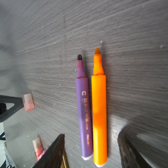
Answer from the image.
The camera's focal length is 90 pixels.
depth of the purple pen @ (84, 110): 0.11 metres
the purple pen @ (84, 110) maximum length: 0.12 metres
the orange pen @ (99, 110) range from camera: 0.10 metres
